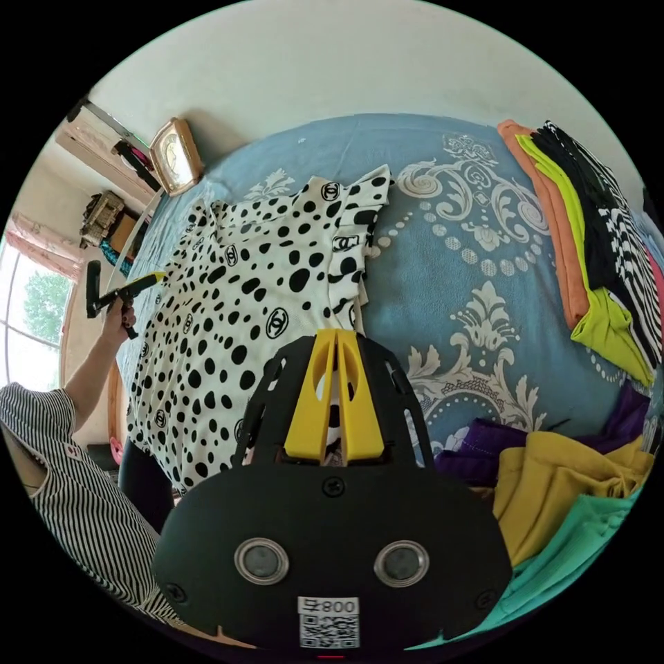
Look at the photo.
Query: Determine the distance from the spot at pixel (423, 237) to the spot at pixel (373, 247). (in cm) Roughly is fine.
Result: 6 cm
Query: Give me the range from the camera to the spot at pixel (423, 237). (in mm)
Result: Roughly 175 mm.
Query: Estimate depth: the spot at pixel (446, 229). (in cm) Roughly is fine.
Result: I'd estimate 17 cm.
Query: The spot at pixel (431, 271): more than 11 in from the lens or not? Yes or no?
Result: no
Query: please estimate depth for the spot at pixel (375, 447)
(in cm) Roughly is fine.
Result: It's roughly 6 cm from the lens.
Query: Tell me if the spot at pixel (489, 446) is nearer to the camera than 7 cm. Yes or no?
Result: no
